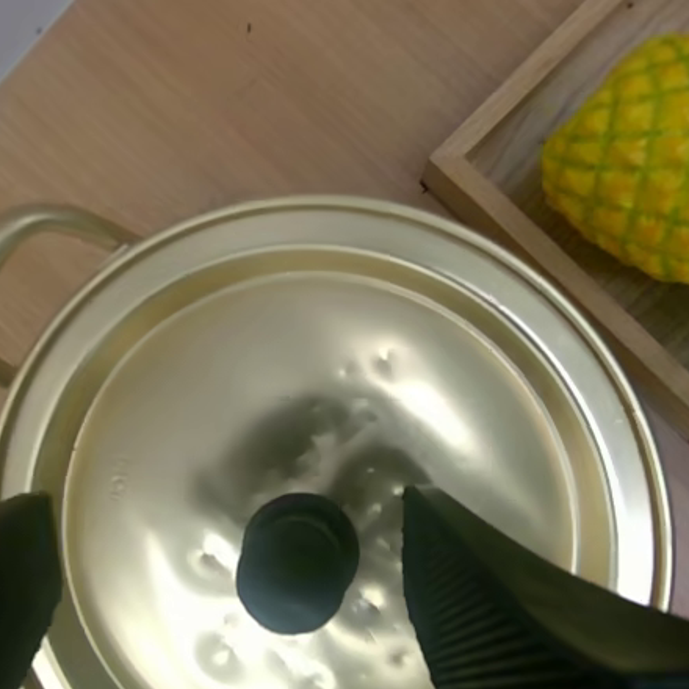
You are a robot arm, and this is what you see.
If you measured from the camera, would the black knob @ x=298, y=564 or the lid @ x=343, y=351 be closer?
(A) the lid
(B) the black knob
(B) the black knob
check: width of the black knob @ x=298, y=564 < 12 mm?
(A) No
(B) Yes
(A) No
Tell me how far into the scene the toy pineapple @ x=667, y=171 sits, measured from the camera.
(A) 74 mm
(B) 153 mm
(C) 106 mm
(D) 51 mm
(B) 153 mm
